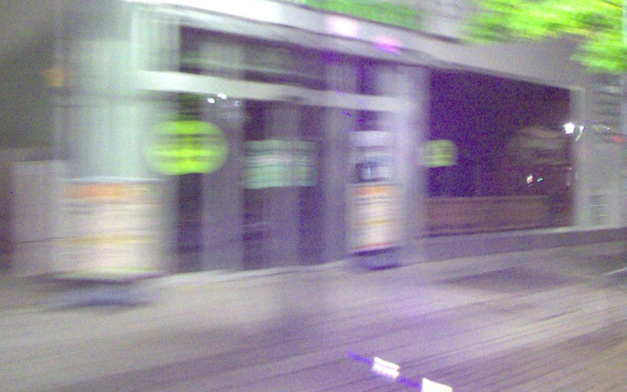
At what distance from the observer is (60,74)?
766cm

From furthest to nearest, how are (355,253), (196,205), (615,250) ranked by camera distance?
1. (196,205)
2. (615,250)
3. (355,253)

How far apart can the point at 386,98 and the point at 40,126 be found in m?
4.68

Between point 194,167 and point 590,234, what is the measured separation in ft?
27.1

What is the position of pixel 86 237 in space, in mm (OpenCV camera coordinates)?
(-2171, 380, 6429)

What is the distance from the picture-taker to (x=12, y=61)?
9.52m

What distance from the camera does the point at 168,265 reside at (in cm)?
935

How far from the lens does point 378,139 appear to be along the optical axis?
951 centimetres

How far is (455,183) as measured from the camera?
18250 mm

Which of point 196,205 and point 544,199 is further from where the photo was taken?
point 196,205

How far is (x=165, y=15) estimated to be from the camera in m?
7.18

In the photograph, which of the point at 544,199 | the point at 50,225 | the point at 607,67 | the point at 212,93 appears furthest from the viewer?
the point at 544,199

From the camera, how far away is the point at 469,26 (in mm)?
6670

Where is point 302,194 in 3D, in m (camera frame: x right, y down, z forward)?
(-0.07, -0.01, 5.04)

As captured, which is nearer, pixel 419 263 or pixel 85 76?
pixel 85 76

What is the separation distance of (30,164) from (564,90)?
960 centimetres

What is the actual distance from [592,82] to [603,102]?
24.7 inches

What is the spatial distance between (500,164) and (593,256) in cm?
360

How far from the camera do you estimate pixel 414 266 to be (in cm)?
901

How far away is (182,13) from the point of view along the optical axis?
6.64m

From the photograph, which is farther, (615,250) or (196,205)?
(196,205)

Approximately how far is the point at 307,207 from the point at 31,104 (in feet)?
17.2

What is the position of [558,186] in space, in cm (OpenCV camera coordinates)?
(486, -17, 1249)
